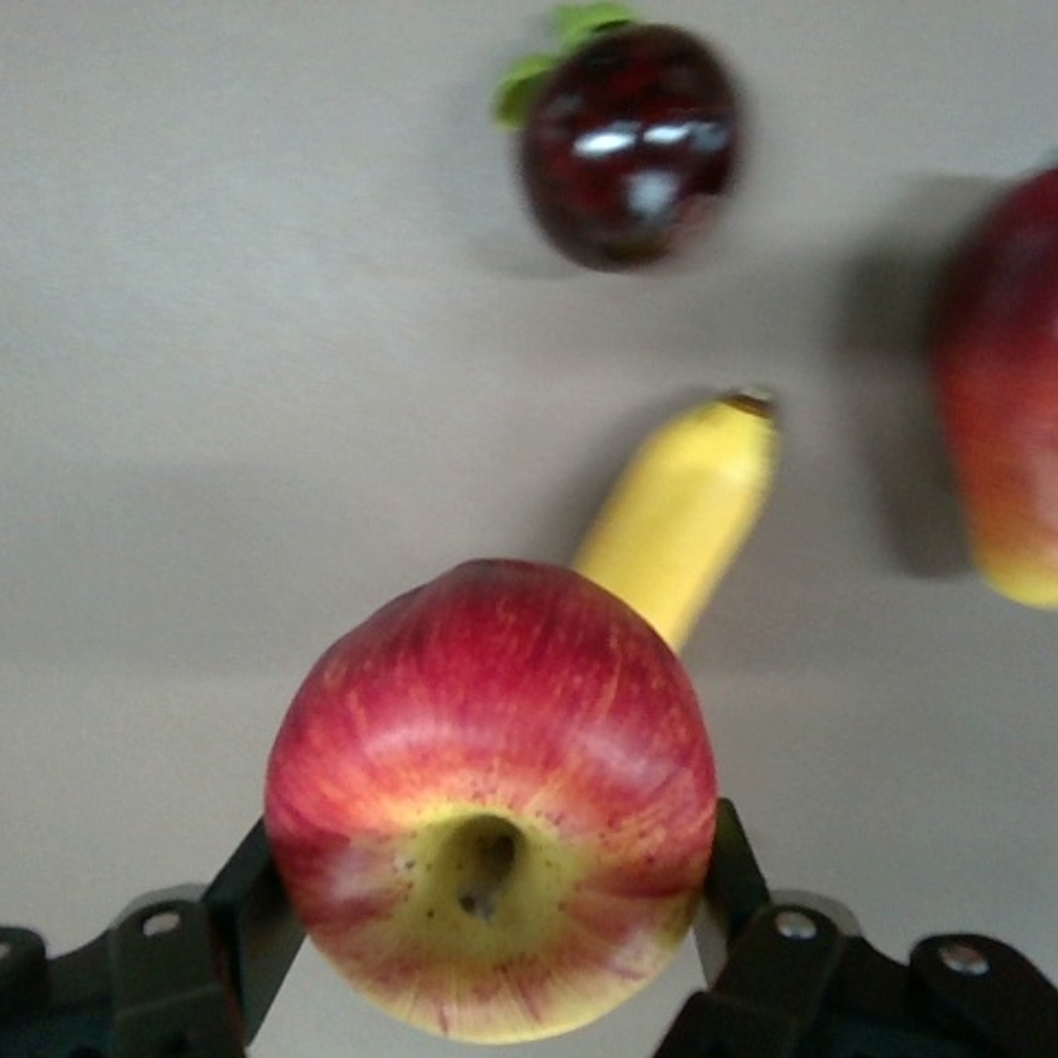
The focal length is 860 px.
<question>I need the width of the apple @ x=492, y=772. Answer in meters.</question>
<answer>roughly 0.069 meters</answer>
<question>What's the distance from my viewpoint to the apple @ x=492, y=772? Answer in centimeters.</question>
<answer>Estimated at 11.8 centimeters.</answer>
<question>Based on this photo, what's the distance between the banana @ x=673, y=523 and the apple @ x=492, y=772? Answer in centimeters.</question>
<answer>Roughly 13.8 centimeters in a straight line.</answer>
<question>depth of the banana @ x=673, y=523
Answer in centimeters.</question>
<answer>Roughly 24.4 centimeters from the viewpoint.</answer>
